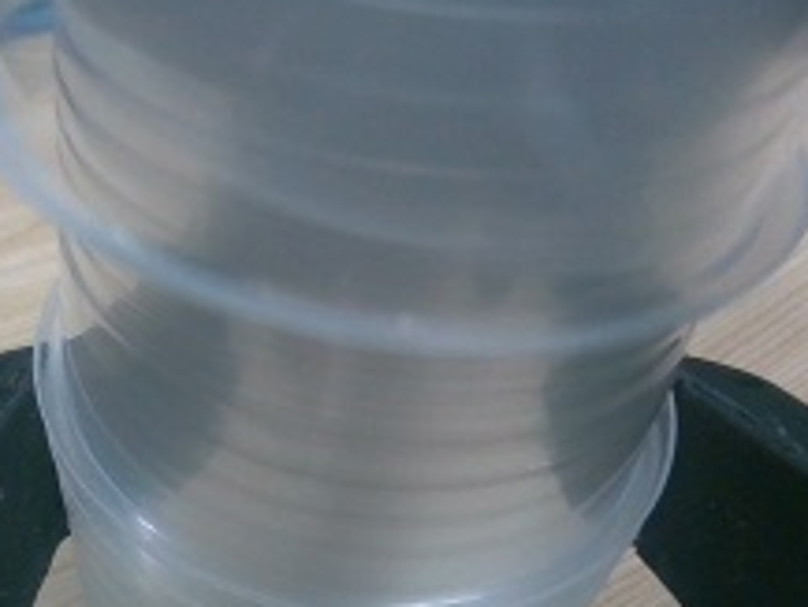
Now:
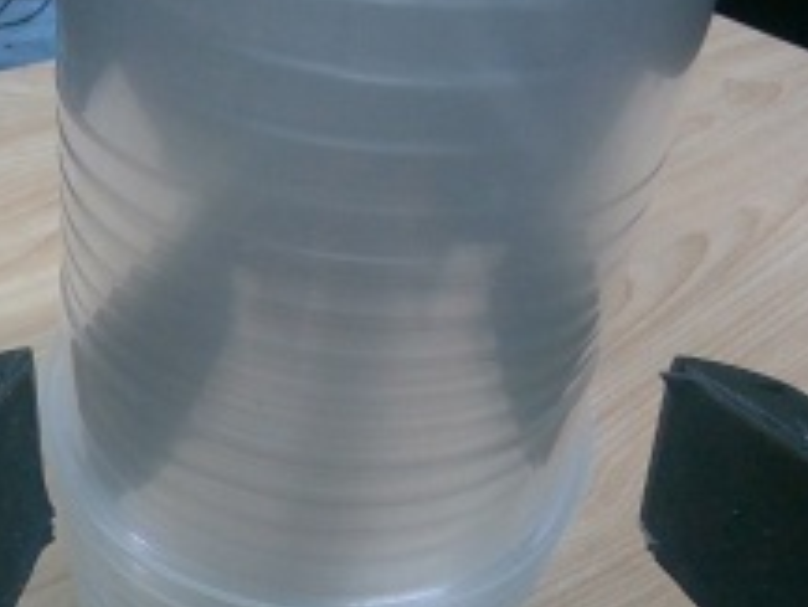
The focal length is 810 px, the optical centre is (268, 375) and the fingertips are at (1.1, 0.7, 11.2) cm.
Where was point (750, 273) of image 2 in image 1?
[799, 247]
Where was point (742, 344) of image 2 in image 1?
[786, 325]
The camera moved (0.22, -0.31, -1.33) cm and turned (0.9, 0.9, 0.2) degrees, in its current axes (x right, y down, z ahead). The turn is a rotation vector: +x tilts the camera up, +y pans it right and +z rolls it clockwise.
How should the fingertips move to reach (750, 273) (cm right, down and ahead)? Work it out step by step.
Same point in image 1: (799, 247)
Lens distortion: small
Without the rotation = (799, 247) rotated by (-0.9, -0.9, -0.2) degrees = (779, 259)
Shift in x = 779 - 750 = 29 px
Pixels from centre = 779 - 268 = 511 px
Depth = (focal length * move right - pixels from centre * move ahead) / shift = (810 * 0.22 - 511 * (-1.33)) / 29 = (178.2 - (-679.63)) / 29 = 857.83 / 29 = 29.6 cm
Right of the camera: about 17.8 cm
Down from the camera: about -3.8 cm
Offset = (right, down, depth) - fingertips = (17.8, -3.8, 29.6) - (1.1, 0.7, 11.2) = (16.7, -4.5, 18.4) cm
Would closing now pinch that exact spot? no
